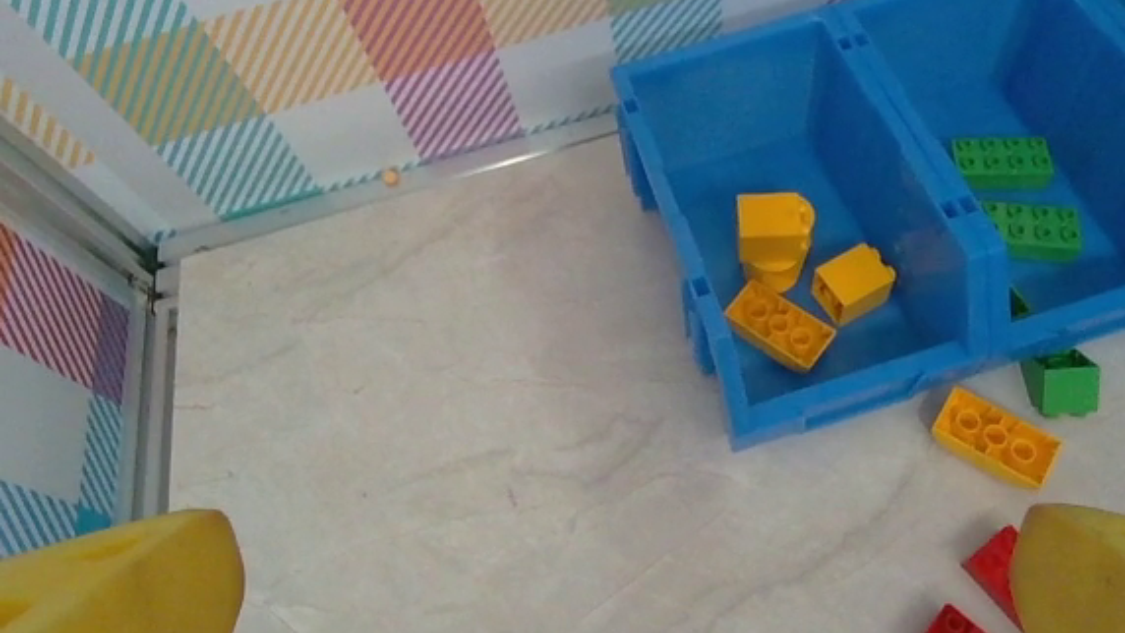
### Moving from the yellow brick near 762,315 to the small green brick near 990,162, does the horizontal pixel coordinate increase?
yes

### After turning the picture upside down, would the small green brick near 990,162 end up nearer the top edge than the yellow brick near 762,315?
no

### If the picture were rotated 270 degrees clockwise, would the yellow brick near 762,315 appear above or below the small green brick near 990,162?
below

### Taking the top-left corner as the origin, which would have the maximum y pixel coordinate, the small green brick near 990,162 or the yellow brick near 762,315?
the yellow brick

